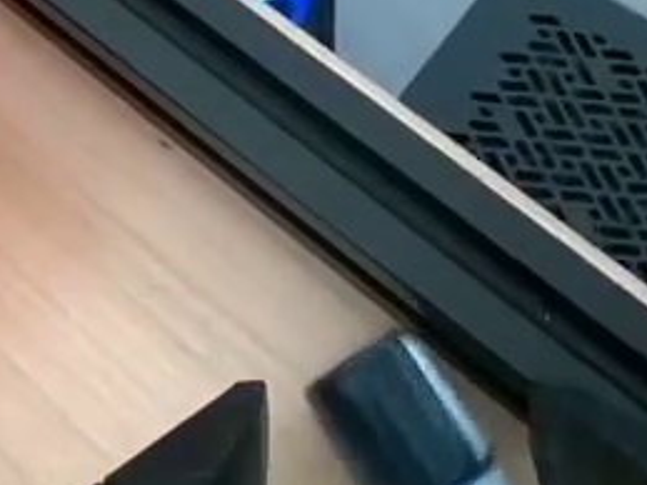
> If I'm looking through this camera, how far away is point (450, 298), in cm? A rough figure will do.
Somewhere near 11 cm.
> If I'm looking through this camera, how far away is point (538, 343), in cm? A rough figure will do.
Somewhere near 11 cm.
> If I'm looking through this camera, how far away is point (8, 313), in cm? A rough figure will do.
Somewhere near 13 cm.
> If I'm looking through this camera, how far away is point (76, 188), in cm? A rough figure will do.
Somewhere near 13 cm.
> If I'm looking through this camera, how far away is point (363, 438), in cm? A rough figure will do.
Somewhere near 11 cm.
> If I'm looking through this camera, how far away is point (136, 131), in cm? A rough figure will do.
Somewhere near 14 cm.
